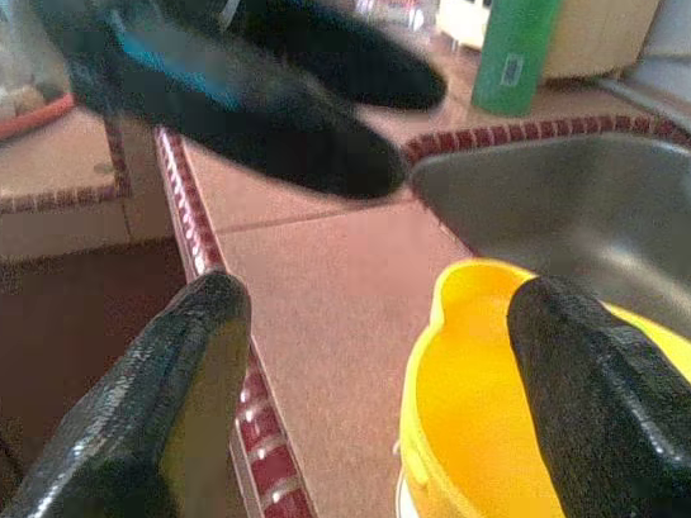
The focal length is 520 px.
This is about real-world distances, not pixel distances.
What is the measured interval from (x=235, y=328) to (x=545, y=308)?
0.053 m

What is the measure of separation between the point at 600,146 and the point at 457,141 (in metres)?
0.167

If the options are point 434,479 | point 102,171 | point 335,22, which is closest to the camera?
point 434,479

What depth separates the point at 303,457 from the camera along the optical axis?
203 mm

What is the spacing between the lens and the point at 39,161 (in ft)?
1.943

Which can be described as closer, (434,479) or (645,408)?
(645,408)

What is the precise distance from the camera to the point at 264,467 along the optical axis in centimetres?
20.1

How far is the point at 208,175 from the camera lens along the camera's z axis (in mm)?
380

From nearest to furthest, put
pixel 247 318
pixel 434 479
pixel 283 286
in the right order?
pixel 247 318 < pixel 434 479 < pixel 283 286

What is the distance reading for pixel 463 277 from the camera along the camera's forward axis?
19.6 cm

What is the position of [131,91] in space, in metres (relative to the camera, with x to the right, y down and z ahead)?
(-0.049, -0.038, 0.117)

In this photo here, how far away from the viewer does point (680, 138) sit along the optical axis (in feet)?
1.656

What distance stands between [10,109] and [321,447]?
62.4 cm

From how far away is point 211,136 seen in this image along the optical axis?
0.388 ft

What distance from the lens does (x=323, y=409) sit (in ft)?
0.729

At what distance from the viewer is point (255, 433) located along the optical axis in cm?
21.2

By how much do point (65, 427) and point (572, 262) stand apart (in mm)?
582

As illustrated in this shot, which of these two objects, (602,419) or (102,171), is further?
(102,171)

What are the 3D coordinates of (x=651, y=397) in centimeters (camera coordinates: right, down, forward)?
(3.7, 1.7, 6.3)

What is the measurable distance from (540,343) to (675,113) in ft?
1.761

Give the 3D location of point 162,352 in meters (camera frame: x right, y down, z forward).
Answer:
(-0.025, 0.013, 0.069)

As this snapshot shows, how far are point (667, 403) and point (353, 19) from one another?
145 mm

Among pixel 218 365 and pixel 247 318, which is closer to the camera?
pixel 218 365
